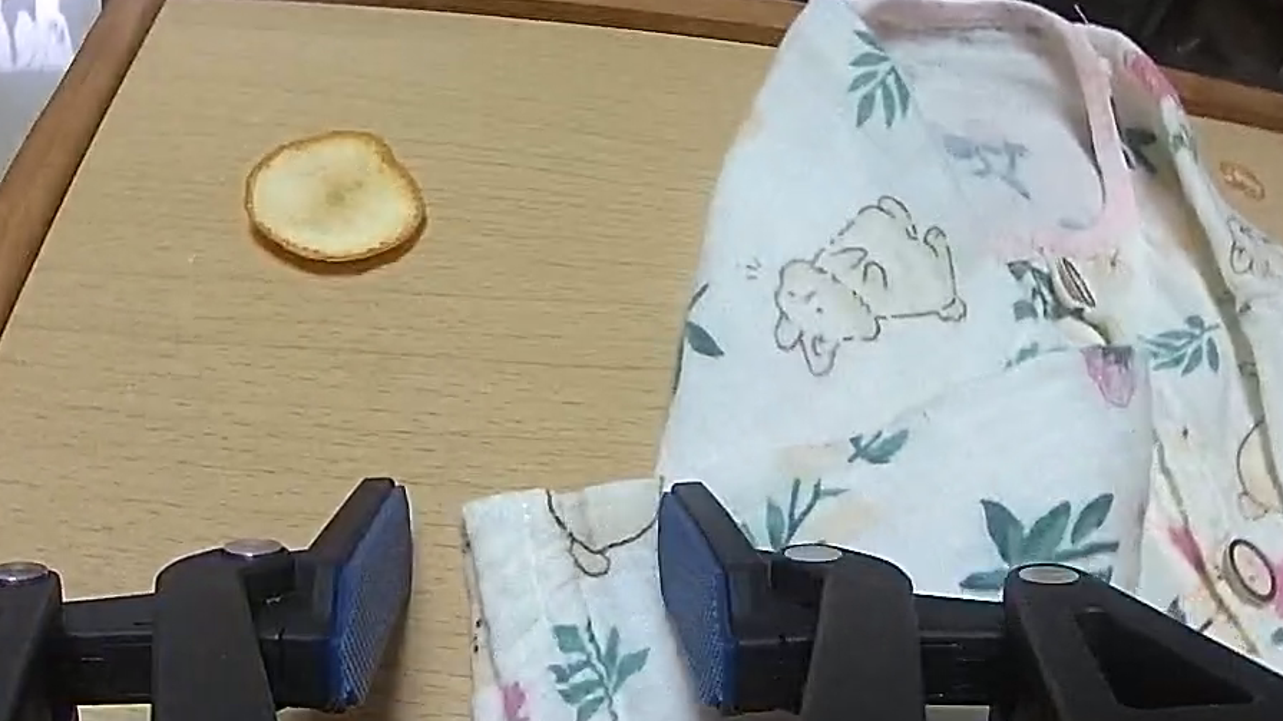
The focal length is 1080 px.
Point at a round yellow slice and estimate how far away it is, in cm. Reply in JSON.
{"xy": [334, 202], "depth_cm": 23.4}
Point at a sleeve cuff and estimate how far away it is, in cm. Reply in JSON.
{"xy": [564, 637], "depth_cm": 15.6}
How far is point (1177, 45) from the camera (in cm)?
106.2
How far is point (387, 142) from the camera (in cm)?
25.8
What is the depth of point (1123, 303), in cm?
22.5
